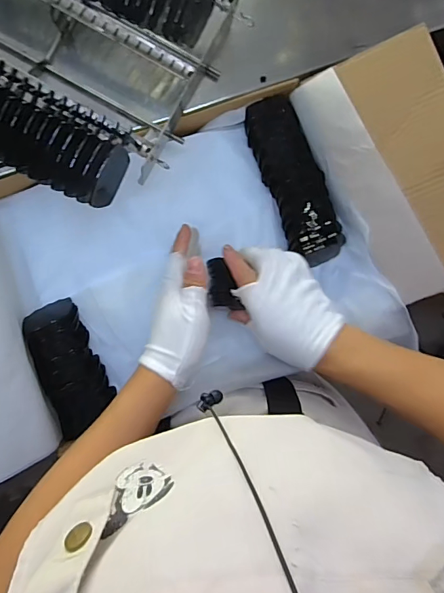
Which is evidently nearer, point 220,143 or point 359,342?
point 359,342

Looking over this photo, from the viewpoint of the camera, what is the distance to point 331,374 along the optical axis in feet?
1.410

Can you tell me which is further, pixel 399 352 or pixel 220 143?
pixel 220 143

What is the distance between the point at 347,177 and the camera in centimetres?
46.9

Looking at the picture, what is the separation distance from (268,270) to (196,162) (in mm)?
165

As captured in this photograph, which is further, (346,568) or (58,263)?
(58,263)

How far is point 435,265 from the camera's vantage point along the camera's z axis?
463 millimetres

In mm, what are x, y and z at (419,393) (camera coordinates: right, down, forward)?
(167, 79, 390)

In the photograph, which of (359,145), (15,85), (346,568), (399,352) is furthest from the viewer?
(359,145)

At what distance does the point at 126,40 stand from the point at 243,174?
19.2cm

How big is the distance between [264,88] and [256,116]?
0.033 m

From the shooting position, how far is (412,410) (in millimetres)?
394

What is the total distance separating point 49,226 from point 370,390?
37.2 cm

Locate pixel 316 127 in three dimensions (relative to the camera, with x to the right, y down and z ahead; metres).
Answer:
(0.104, -0.193, 0.477)

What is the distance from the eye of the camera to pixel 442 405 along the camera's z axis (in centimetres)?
37.8

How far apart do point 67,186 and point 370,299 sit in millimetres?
343

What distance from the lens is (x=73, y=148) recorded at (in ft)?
1.100

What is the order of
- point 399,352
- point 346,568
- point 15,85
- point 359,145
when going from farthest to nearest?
point 359,145
point 399,352
point 15,85
point 346,568

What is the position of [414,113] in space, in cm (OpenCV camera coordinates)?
(20.0, -19.5, 45.2)

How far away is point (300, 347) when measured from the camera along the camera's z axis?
0.422 meters

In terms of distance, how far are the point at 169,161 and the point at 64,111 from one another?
15.9 centimetres

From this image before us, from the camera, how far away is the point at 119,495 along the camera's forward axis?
275 mm

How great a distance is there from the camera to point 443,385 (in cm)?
37.9
